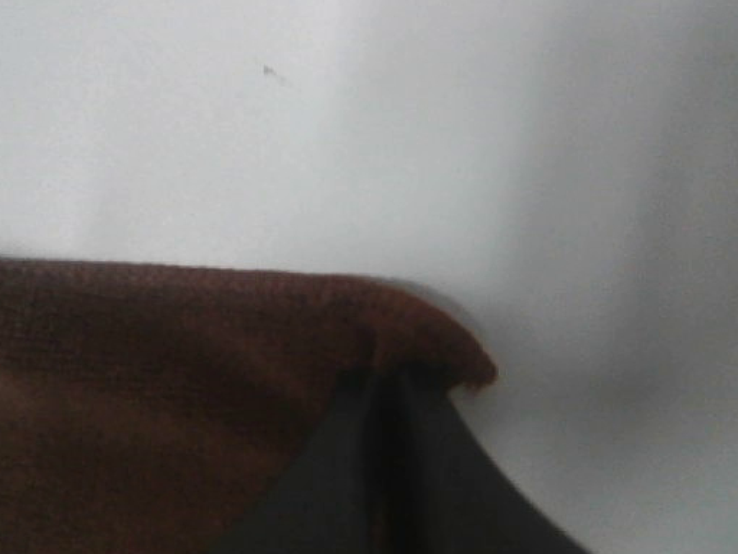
Work out how far the surface at (564, 346) is from the camera's viewpoint.
A. 27.3 cm
B. 12.7 cm
B.

Work out how far the surface at (683, 162) is from the camera's viewpoint.
A. 12.3 cm
B. 6.8 cm
A.

Work out how far the surface at (114, 137) is from the camera's viewpoint.
A. 23.3 cm
B. 12.2 cm
B.

